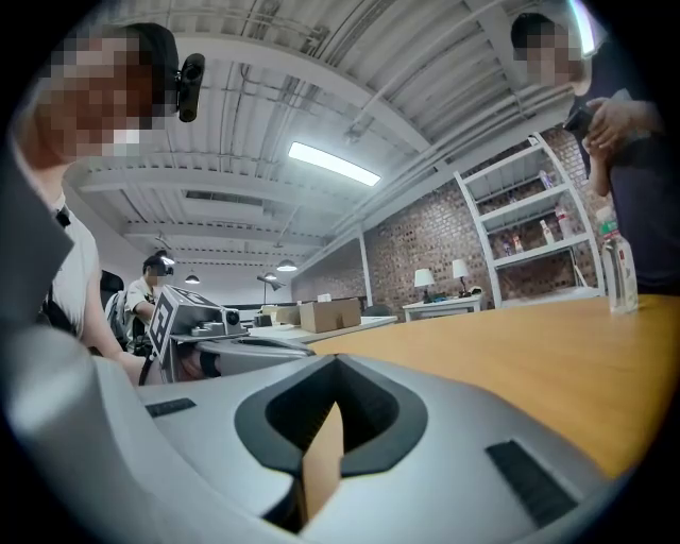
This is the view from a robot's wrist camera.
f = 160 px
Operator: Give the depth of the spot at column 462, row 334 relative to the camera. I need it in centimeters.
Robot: 36.5 cm.
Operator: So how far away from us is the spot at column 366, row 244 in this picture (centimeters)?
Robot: 316.9 cm.
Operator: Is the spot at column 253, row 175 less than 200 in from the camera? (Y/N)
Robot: Y.
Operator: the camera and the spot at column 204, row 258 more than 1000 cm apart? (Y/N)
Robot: N.
